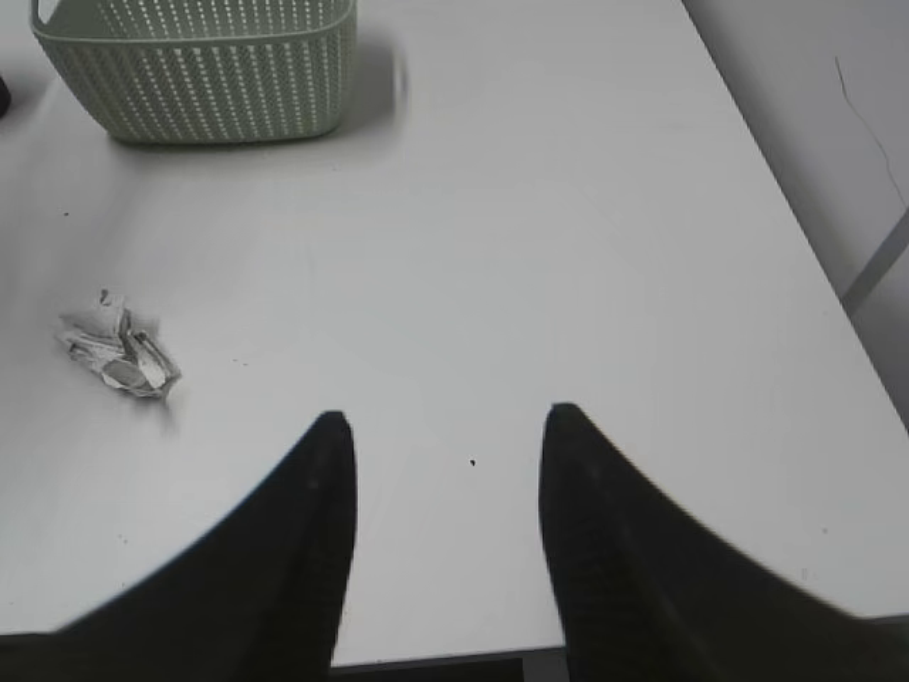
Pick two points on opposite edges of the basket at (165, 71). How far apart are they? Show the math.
True size ≈ 18.6 cm
Edge pixels: (58, 71), (351, 71)
Size in the image = 351 - 58 = 293 px
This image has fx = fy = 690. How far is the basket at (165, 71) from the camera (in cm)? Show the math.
Depth = focal length × true size / size in the image = 690 × 18.6 / 293 = 43.8 cm
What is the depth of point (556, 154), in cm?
50.6
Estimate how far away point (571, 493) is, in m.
0.10
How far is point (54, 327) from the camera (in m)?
0.41
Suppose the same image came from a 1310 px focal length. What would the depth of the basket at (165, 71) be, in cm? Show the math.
Depth = focal length × true size / size in the image = 1310 × 18.6 / 293 = 83.2 cm
